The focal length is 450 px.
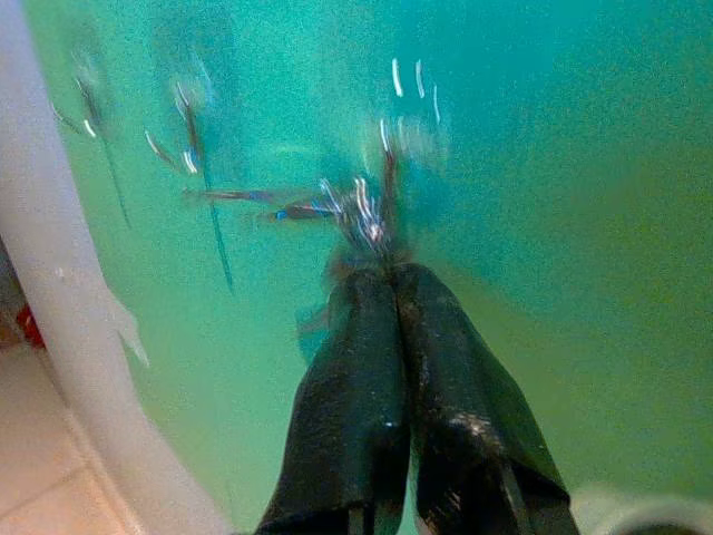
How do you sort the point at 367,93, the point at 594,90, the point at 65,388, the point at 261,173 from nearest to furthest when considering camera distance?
the point at 594,90
the point at 367,93
the point at 261,173
the point at 65,388

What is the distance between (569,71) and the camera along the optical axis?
7.9 cm

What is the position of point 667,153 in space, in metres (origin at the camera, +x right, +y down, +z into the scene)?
(0.052, -0.018, 0.074)

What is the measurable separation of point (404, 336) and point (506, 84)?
5.2 centimetres

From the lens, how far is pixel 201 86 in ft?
0.481

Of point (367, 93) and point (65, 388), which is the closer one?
point (367, 93)

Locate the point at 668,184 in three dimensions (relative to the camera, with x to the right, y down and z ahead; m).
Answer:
(0.053, -0.013, 0.076)

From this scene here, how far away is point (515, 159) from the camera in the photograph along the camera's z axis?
0.090 metres

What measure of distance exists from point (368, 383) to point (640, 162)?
0.060 meters

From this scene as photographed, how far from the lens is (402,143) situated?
0.337 feet

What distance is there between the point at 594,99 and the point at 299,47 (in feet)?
0.228

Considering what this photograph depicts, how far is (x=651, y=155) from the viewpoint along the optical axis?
0.076m

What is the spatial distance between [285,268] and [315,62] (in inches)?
2.40

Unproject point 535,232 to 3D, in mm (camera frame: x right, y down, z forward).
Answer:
(36, -6, 92)

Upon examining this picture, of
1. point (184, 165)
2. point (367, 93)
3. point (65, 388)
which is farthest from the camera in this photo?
point (65, 388)

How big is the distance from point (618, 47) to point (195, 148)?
5.25 inches

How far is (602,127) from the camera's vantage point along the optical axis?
79 millimetres

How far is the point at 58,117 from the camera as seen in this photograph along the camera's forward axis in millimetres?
266

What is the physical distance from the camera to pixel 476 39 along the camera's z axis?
0.282ft

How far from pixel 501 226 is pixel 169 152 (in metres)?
0.135

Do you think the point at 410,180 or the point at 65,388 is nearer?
the point at 410,180

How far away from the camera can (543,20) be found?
0.258 ft

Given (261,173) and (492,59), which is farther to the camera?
(261,173)
